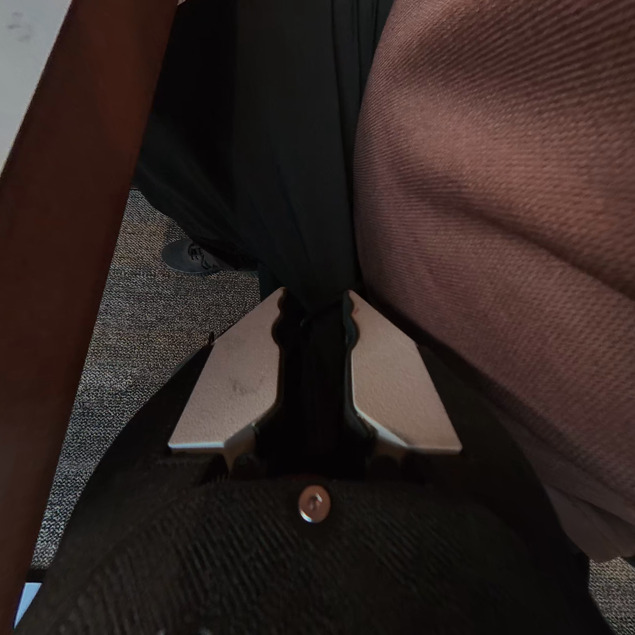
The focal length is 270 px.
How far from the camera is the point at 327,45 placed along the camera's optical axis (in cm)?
12.2

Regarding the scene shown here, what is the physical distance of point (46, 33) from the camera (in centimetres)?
6.3

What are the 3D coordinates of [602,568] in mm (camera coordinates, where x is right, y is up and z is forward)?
(697, -614, 652)

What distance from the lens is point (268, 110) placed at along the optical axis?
0.404 feet

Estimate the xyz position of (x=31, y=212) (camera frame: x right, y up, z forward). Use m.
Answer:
(-0.063, 0.023, 0.059)

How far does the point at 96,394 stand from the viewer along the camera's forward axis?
0.67 metres

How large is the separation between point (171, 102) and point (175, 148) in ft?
0.08

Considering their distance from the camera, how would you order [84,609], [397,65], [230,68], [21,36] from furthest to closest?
[230,68] > [397,65] > [21,36] > [84,609]

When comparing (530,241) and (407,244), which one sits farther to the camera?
(407,244)

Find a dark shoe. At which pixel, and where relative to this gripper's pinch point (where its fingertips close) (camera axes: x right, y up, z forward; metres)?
(199, 257), offset (-0.300, 0.137, 0.526)

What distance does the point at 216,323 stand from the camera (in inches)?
29.03

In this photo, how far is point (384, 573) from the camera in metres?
0.04

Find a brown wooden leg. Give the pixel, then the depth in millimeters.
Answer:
(68, 206), 67 millimeters

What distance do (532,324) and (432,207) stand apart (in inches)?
1.77

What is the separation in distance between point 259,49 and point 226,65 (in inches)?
0.78

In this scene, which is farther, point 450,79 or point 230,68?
point 230,68

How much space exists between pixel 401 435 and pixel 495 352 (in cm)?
4.6

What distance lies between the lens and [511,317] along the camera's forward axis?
3.00 inches

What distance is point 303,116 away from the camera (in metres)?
0.12
